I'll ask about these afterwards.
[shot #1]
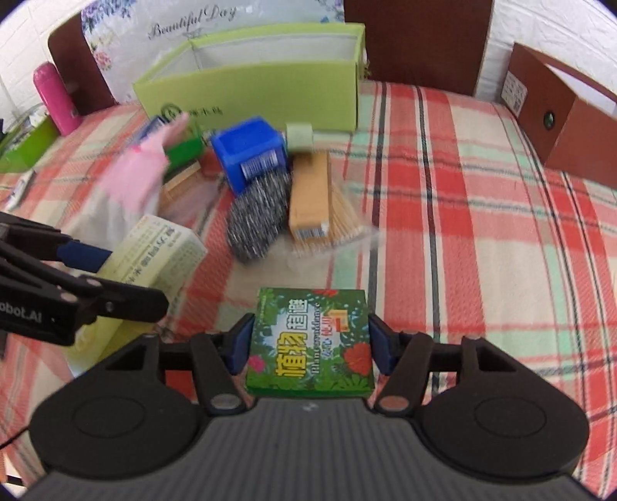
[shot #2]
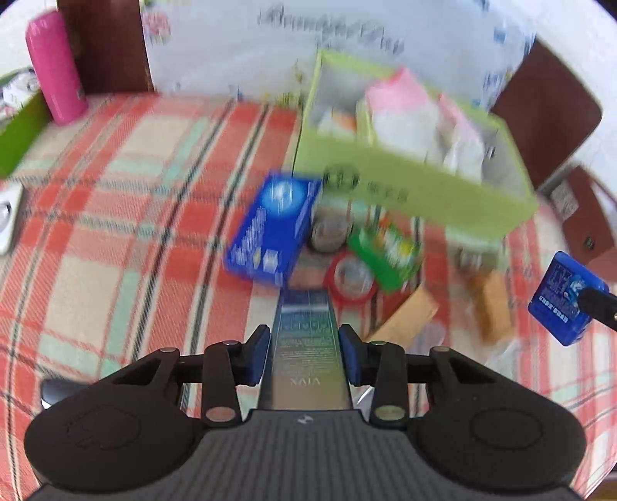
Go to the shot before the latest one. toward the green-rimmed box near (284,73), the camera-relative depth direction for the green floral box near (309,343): farther
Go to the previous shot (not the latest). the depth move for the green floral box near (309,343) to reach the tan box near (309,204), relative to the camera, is farther
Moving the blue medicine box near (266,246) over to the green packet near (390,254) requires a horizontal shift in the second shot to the right.
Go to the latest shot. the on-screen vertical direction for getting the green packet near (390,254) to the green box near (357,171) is up
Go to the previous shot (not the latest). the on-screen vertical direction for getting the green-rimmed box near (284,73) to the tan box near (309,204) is down
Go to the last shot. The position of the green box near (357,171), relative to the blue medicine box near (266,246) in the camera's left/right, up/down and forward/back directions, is 81 millimetres right, 71 millimetres up and 10 millimetres forward.
